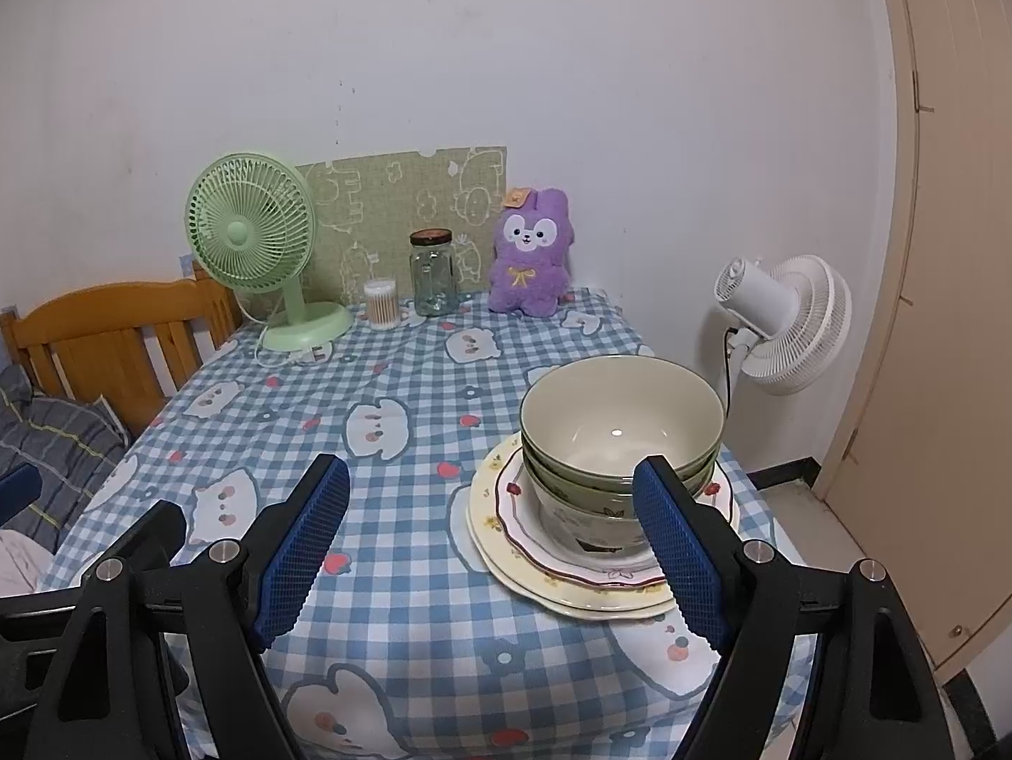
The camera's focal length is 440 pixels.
If motion from the green fan at (x=250, y=217)'s position to the purple plush toy's position continued one more equal step, would it end up to the left or right of the purple plush toy?
a) right
b) left
Answer: a
If this photo were rotated a quarter turn clockwise, would the green fan at (x=250, y=217) end up above or below the white floor fan at (x=796, y=308)?
a) above
b) below
Answer: a
Sliding the white floor fan at (x=796, y=308) away from the purple plush toy? Push it left or right, as the camera sees it?
a) left
b) right
Answer: b
